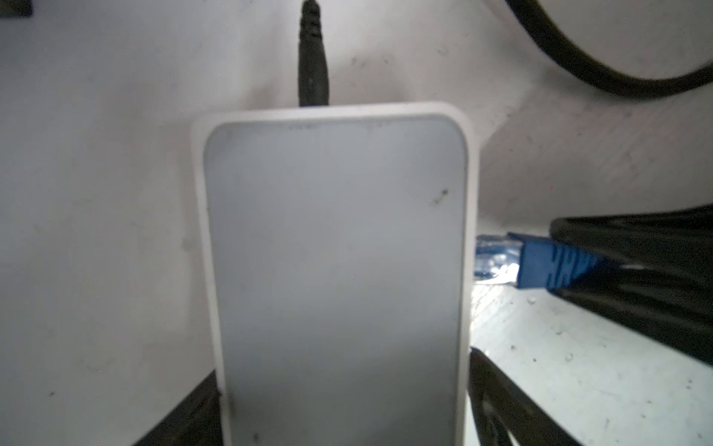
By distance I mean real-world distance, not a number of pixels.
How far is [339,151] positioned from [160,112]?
0.242 ft

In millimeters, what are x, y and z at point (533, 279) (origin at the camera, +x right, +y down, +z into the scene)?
(48, 15, 67)

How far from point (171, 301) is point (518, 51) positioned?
15.8 centimetres

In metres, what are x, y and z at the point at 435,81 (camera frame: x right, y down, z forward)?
(0.030, -0.047, 0.094)

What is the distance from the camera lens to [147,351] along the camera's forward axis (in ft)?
0.307

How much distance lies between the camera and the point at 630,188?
0.331 ft

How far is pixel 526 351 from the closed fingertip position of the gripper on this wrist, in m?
0.072

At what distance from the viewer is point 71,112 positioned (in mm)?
87

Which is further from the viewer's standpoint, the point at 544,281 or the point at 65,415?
the point at 65,415

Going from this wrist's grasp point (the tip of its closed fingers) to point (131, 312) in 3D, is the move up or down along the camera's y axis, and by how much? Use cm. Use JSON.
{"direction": "up", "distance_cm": 1.8}

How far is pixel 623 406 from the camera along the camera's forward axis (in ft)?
0.348

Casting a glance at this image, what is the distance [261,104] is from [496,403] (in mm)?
120

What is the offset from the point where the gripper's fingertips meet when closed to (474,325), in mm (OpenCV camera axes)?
(49, -10, 7)

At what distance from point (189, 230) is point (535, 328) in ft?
0.461

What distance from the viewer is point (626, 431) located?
0.107 m

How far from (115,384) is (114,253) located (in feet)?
0.152

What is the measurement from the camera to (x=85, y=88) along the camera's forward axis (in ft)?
0.287

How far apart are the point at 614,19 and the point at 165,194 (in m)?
0.182

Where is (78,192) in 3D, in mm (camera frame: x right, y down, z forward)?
(-98, -8, 89)

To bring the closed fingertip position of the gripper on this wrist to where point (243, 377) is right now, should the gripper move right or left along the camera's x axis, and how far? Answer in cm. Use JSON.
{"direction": "left", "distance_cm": 2.9}

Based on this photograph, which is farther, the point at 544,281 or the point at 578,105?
the point at 578,105

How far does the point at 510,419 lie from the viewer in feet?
0.226

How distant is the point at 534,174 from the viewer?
9.8cm

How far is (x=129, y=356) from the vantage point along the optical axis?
93 millimetres

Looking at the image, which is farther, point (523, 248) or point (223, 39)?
point (223, 39)
